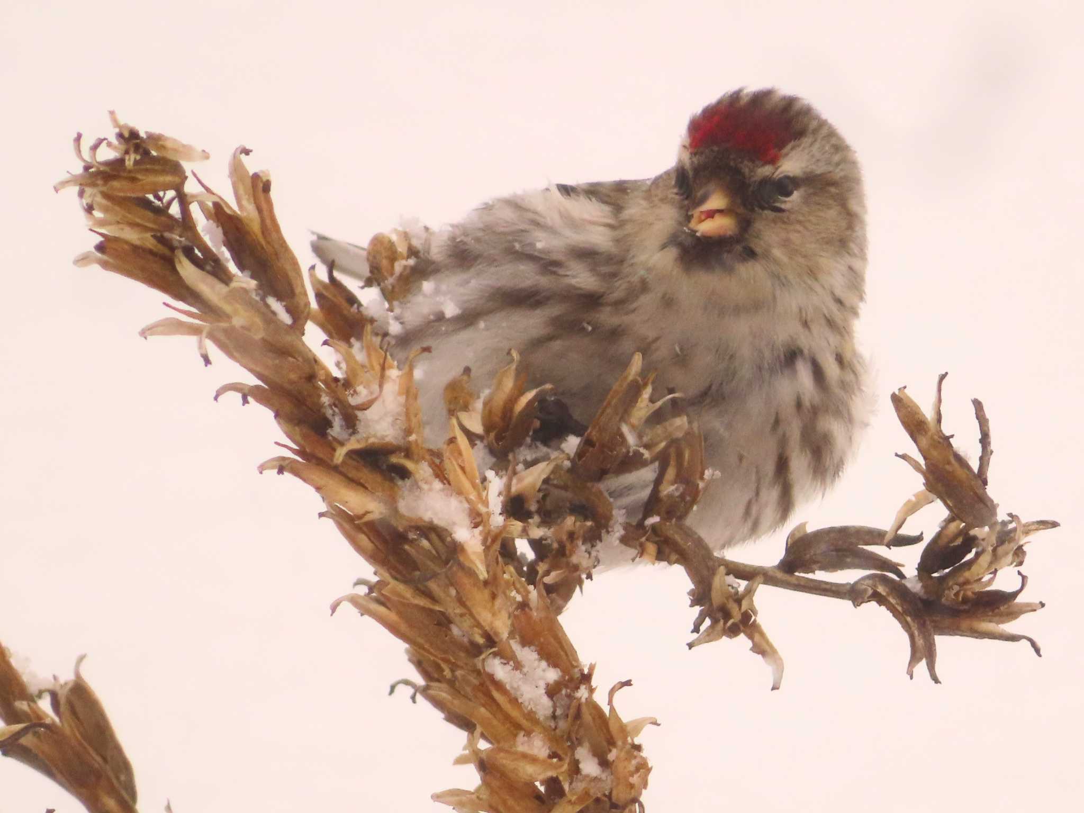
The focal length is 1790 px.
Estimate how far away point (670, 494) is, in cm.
25.9
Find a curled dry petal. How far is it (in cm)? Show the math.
Location: (93, 729)
Edges: (65, 682), (134, 801)
Size in the image = sqrt((134 - 65)^2 + (801 - 682)^2) = 138 px
Actual size: about 1.8 cm
Distance from the camera = focal length * actual size / size in the image = 1790 * 1.8 / 138 = 23.3 cm
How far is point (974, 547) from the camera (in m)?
0.256
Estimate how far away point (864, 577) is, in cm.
25.9
